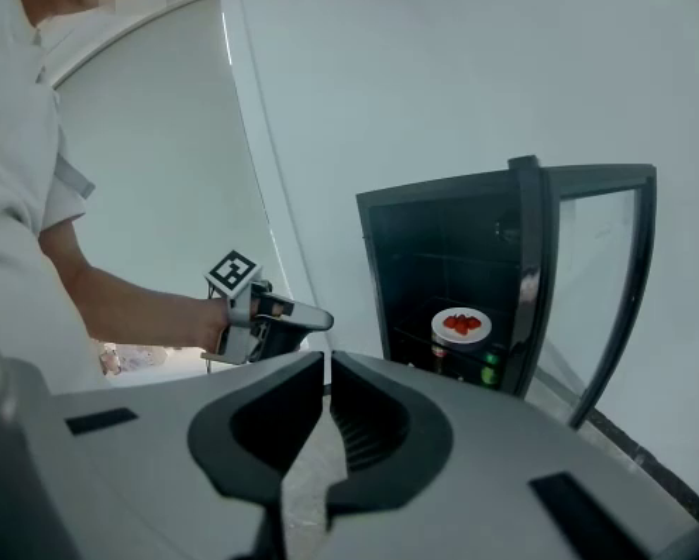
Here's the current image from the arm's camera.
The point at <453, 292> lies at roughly 72.6 cm from the camera.
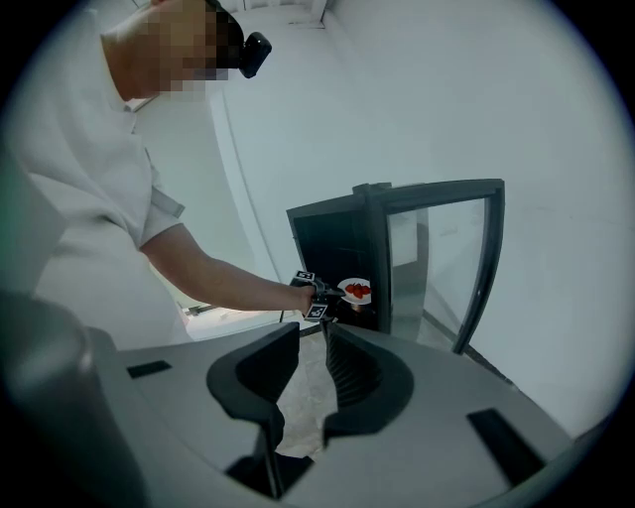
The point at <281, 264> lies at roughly 101.7 cm from the camera.
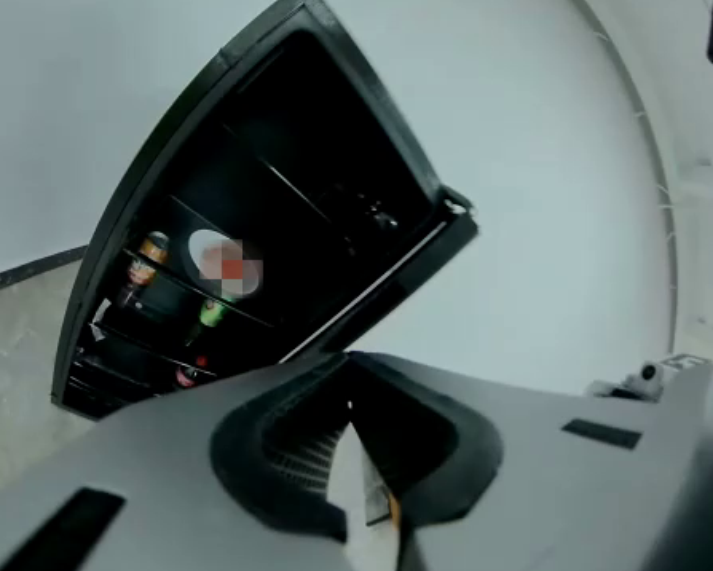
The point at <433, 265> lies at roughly 37.0 cm from the camera.
